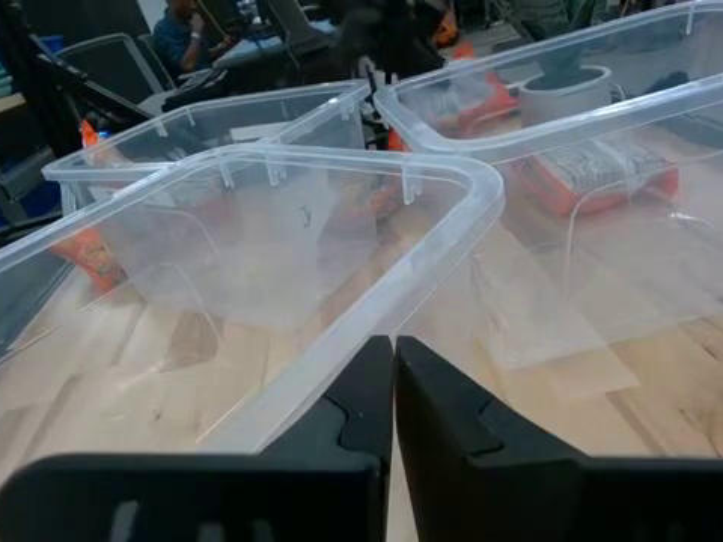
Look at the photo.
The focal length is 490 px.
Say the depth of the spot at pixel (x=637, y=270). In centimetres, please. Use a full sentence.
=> Measured from the camera, the spot at pixel (x=637, y=270) is 27.9 centimetres away.
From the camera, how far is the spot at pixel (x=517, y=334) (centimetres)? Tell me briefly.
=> The depth of the spot at pixel (x=517, y=334) is 29.1 centimetres.
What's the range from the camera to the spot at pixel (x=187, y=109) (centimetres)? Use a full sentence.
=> The distance between the lens and the spot at pixel (x=187, y=109) is 54.0 centimetres.
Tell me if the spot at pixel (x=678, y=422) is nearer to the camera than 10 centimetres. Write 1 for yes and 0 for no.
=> 0
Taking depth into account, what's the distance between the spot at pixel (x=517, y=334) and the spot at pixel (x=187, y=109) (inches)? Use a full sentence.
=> As the crow flies, the spot at pixel (x=517, y=334) to the spot at pixel (x=187, y=109) is 17.1 inches.
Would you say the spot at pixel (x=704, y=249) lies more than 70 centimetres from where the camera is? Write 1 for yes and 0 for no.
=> 0
